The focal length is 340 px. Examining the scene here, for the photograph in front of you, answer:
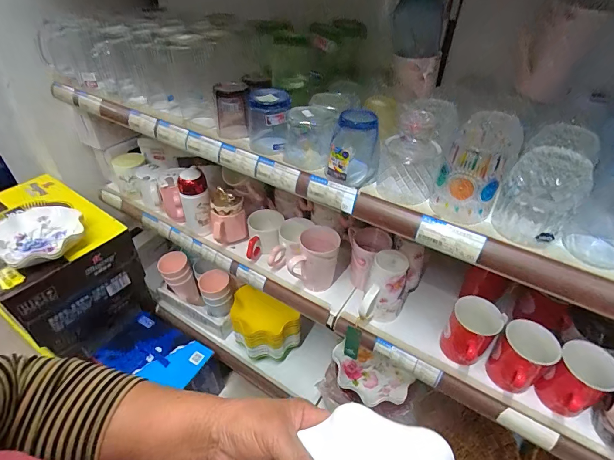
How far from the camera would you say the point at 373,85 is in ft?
2.08

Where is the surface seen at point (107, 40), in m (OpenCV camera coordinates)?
(-0.373, -0.354, 0.643)

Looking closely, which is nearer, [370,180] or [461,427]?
[370,180]

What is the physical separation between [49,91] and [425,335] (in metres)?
1.02

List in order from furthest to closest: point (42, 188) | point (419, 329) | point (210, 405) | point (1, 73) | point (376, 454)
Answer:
point (42, 188) → point (1, 73) → point (419, 329) → point (210, 405) → point (376, 454)

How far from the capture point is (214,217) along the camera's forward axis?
2.560ft

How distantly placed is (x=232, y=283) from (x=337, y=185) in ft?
1.77

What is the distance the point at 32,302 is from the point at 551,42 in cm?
103.4

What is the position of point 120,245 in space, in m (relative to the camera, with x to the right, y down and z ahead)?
(-0.451, 0.036, 0.831)

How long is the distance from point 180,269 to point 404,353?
2.097 feet

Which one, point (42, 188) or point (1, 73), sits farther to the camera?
point (42, 188)

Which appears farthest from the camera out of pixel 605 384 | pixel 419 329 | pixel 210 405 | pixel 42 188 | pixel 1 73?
pixel 42 188

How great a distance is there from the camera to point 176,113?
2.352 ft

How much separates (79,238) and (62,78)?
0.36 m

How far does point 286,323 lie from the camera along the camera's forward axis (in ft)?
2.83

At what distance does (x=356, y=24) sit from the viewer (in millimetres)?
615

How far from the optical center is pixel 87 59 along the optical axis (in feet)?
2.27

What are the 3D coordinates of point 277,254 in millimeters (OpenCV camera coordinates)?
(-64, 53, 754)

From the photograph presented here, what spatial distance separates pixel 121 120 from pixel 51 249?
31.5cm

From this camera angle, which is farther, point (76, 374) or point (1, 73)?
point (1, 73)

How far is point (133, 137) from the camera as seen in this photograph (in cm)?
93.4

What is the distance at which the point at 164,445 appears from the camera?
0.986 ft

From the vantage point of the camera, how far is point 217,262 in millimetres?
830
